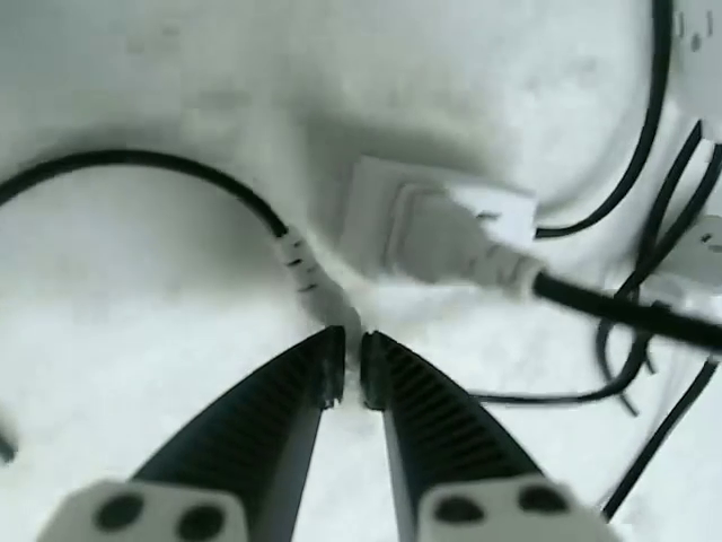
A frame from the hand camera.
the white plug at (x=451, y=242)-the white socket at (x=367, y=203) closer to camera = white plug
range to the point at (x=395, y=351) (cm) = 12.3
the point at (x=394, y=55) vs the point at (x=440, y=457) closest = point at (x=440, y=457)
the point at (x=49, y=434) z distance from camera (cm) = 12.0
